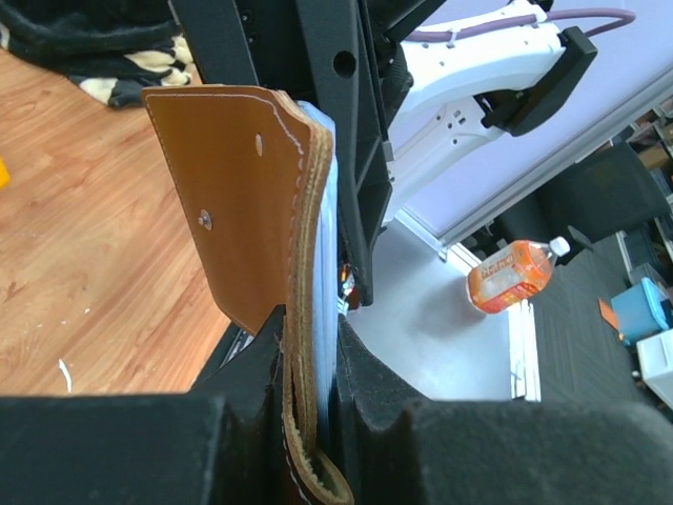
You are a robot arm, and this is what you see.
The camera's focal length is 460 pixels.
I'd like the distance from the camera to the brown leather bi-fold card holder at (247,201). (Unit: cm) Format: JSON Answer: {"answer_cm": 13.8}
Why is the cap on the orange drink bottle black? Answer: It isn't black; the cap is white.
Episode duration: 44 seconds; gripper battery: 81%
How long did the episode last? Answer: The episode lasted 44 seconds.
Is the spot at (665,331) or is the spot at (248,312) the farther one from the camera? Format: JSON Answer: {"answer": "spot at (665,331)"}
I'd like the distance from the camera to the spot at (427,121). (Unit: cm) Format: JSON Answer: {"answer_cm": 52.1}
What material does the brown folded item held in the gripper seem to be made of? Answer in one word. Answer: Leather
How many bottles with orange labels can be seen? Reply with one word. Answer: One
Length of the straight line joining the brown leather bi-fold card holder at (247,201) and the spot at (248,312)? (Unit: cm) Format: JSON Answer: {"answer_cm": 4.9}
